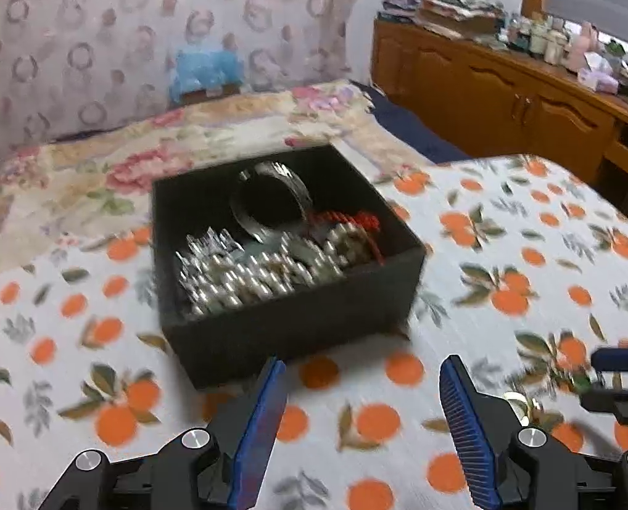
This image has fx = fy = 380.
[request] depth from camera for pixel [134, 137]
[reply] 112.3 cm.
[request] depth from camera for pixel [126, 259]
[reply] 25.7 cm.
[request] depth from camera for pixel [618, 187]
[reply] 109.9 cm.
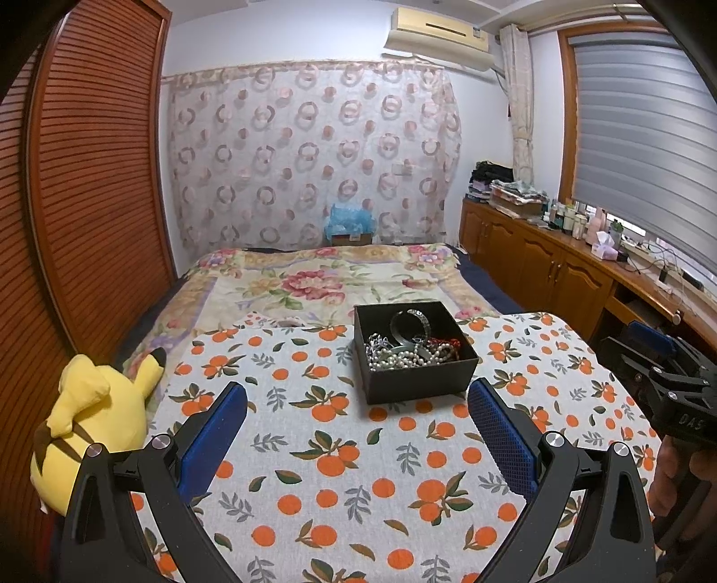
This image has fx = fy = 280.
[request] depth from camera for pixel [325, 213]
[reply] 206.9 cm.
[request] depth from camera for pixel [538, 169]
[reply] 163.7 cm.
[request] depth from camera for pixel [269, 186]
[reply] 186.8 cm.
